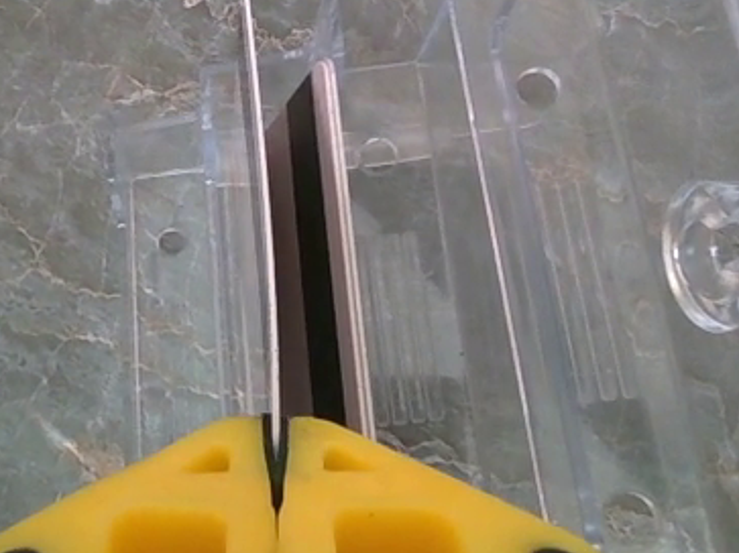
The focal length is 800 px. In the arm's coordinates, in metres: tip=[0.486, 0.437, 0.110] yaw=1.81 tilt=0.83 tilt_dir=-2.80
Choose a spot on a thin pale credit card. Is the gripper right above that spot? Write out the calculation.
Thin pale credit card: at (306, 251)
Going straight down, the gripper lands at: (331, 466)
Error right in the picture ≈ 0.001 m
Error up in the picture ≈ 0.029 m
Picture right, in the arm's axes = (cos(yaw), sin(yaw)) = (cos(1.81), sin(1.81)) = (-0.237, 0.972)
Picture up, in the arm's axes = (-sin(yaw), cos(yaw)) = (-0.972, -0.237)
Move = error right * picture right + error up * picture up = 0.001 * (-0.237, 0.972) + 0.029 * (-0.972, -0.237) = (-0.028, -0.006) m
New position = tip + move = (0.486, 0.437) + (-0.028, -0.006) = (0.458, 0.431) m
Length of the move = sqrt((-0.028)^2 + (-0.006)^2) = 0.029 m
Lined up (within 0.02 m)? 0.029 >= 0.02, so no
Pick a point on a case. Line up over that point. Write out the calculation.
Case: at (603, 230)
Going straight down, the gripper lands at: (331, 466)
Error right in the picture ≈ 0.064 m
Error up in the picture ≈ 0.049 m
Picture right, in the arm's axes = (cos(yaw), sin(yaw)) = (cos(1.81), sin(1.81)) = (-0.237, 0.972)
Picture up, in the arm's axes = (-sin(yaw), cos(yaw)) = (-0.972, -0.237)
Move = error right * picture right + error up * picture up = 0.064 * (-0.237, 0.972) + 0.049 * (-0.972, -0.237) = (-0.063, 0.051) m
New position = tip + move = (0.486, 0.437) + (-0.063, 0.051) = (0.423, 0.488) m
Length of the move = sqrt((-0.063)^2 + 0.051^2) = 0.081 m
Lined up before moving (within 0.02 m)? 0.081 >= 0.02, so no
